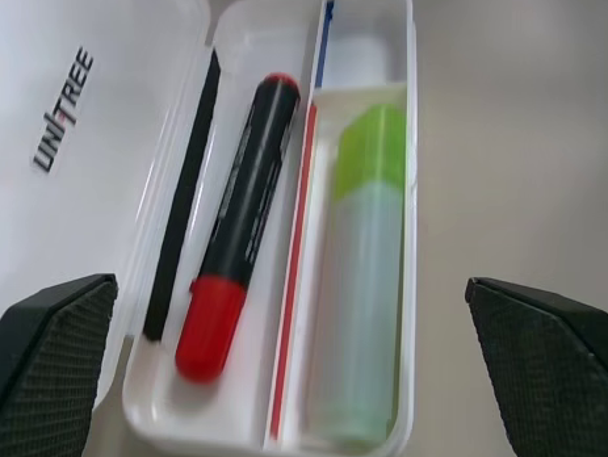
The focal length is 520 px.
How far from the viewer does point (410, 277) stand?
0.15 meters

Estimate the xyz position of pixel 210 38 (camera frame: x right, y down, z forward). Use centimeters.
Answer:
(-3.9, -7.9, 21.4)

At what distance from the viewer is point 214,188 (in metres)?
0.18

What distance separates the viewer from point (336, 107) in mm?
188

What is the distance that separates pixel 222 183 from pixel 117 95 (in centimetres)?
4.6

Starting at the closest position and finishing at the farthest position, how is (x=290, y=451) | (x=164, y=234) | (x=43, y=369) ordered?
1. (x=43, y=369)
2. (x=290, y=451)
3. (x=164, y=234)

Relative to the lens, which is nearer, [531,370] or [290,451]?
[531,370]

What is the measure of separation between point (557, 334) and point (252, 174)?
0.11 metres

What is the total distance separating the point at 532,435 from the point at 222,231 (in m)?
0.10

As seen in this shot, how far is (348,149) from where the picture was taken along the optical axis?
172 millimetres

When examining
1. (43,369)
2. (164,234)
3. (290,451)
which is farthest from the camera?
(164,234)

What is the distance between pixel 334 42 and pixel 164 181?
3.39 inches

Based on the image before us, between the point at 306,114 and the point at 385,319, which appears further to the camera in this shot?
the point at 306,114

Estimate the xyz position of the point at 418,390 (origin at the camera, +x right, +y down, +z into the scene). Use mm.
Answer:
(32, 46, 145)

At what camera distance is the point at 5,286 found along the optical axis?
123 millimetres

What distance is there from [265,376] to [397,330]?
4.1cm

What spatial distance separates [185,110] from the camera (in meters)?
0.19

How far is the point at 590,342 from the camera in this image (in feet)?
0.23

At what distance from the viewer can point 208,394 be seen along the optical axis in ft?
0.48

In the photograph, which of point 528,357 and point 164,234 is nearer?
point 528,357

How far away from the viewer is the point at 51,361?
0.220 ft

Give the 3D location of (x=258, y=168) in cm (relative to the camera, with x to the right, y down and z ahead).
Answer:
(-1.5, -2.0, 17.2)

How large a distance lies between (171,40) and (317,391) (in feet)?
0.47
